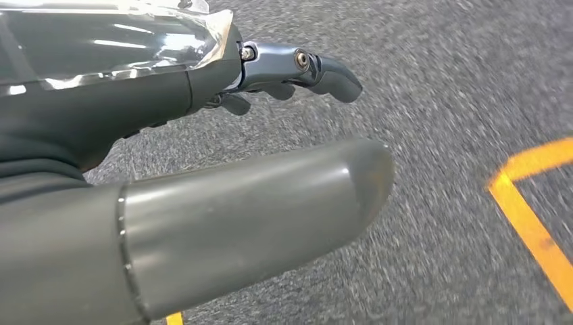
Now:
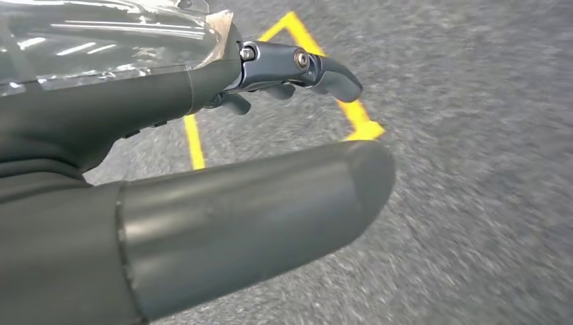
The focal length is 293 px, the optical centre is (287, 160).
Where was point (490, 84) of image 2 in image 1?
[398, 105]
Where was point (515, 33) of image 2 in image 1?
[420, 65]
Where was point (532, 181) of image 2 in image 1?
[416, 185]
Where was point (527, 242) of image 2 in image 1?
[407, 230]
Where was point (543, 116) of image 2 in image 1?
[429, 136]
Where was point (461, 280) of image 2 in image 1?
[360, 258]
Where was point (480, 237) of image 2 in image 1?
[377, 225]
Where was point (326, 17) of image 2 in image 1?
[270, 13]
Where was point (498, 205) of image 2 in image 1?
[392, 202]
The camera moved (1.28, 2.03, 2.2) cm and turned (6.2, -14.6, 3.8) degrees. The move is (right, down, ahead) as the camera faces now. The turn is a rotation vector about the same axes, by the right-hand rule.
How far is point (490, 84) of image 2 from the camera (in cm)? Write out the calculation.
Same point in image 1: (398, 105)
Lens distortion: small
Corrected for the turn = (398, 105) rotated by (-6.2, 14.6, -3.8) degrees = (488, 121)
Shift in y = 121 - 84 = 37 px
Pixels from centre = 121 - 160 = -39 px
Depth = (focal length · move down - pixels from centre · move ahead) / shift = (293 · 2.03 - (-39) · 2.2) / 37 = (594.79 - (-85.8)) / 37 = 680.59 / 37 = 18.4 cm
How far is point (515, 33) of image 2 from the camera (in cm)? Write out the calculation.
Same point in image 1: (420, 65)
Lens distortion: small
Corrected for the turn = (420, 65) rotated by (-6.2, 14.6, -3.8) degrees = (511, 74)
Shift in y = 74 - 33 = 41 px
Pixels from centre = 74 - 160 = -86 px
Depth = (focal length · move down - pixels from centre · move ahead) / shift = (293 · 2.03 - (-86) · 2.2) / 41 = (594.79 - (-189.2)) / 41 = 783.99 / 41 = 19.1 cm
